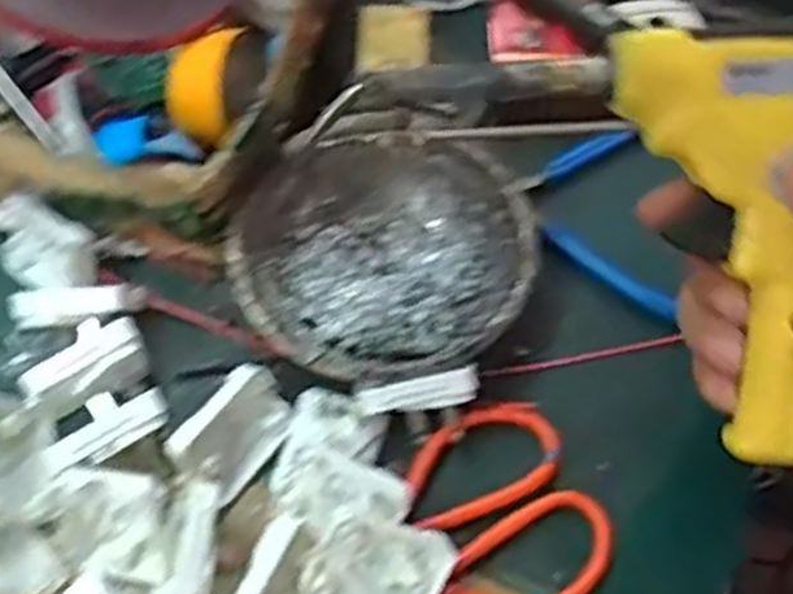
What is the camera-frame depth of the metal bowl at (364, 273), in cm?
43.2
